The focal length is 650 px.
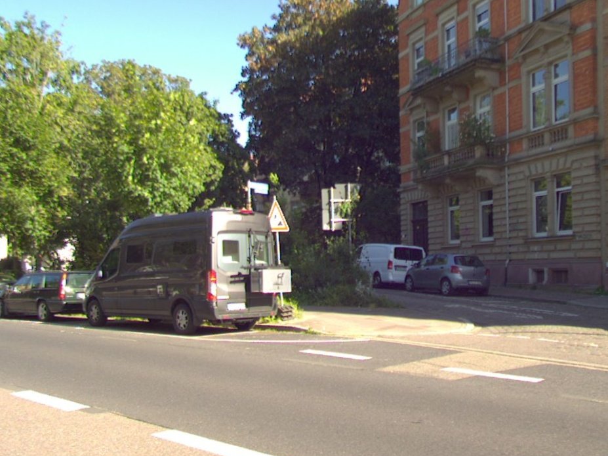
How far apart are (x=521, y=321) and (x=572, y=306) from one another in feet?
10.1

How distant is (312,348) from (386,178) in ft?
111

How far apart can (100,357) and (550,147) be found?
17.7m

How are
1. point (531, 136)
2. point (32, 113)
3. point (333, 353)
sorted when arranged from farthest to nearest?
point (32, 113) → point (531, 136) → point (333, 353)

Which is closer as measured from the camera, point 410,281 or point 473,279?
point 473,279

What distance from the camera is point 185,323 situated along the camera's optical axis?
566 inches

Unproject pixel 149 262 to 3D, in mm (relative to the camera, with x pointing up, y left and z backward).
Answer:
(-783, 3607, -15489)

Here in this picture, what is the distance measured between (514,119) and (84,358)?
19.4 meters

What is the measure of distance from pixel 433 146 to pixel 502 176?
16.8 ft

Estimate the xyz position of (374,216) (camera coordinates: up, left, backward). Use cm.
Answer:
(63, -386, -3568)

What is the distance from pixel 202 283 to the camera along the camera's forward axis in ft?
46.0

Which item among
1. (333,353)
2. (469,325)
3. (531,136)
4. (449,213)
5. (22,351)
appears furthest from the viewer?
(449,213)

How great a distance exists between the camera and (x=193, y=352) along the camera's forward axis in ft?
34.3

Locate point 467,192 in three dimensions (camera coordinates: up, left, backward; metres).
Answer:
(1.45, -6.93, -27.44)

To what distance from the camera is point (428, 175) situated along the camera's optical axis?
94.2 ft

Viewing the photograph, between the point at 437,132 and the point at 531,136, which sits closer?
the point at 531,136

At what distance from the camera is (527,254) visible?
23.7 meters

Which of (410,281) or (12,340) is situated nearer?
(12,340)

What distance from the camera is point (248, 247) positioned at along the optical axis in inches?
578

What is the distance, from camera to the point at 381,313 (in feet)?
52.2

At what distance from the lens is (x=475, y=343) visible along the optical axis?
11277 mm

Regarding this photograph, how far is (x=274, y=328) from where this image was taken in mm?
14489

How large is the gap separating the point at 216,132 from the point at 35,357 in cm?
2225
